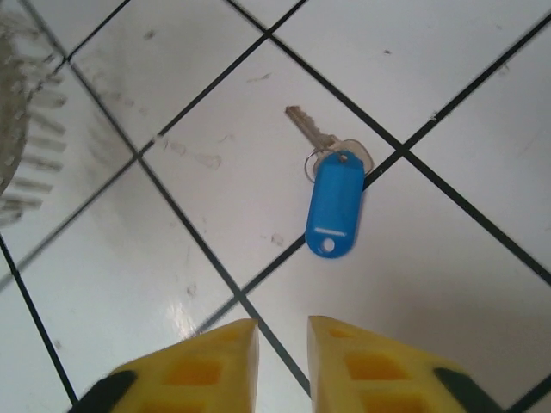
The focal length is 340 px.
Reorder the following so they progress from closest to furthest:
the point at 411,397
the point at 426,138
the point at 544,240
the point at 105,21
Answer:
the point at 411,397
the point at 544,240
the point at 426,138
the point at 105,21

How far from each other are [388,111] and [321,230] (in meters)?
0.065

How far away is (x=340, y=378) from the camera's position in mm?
61

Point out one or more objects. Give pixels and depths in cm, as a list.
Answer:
- key (335, 202): 14.9 cm

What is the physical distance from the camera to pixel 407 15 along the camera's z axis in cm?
16.8

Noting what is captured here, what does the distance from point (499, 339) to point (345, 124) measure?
11.0cm

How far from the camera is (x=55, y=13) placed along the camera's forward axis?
0.789ft

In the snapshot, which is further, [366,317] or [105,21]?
[105,21]

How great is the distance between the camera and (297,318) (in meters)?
0.150

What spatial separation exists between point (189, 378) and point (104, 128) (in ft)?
0.587

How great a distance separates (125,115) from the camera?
202 millimetres

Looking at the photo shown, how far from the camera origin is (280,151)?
17.0 centimetres

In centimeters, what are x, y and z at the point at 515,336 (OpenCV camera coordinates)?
(9.0, 4.8, 12.6)

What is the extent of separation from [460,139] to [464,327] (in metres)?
0.079

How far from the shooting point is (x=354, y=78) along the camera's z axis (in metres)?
0.168

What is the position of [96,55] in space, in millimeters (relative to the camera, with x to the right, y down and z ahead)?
(-117, -101, 220)

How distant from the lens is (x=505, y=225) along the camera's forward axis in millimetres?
136
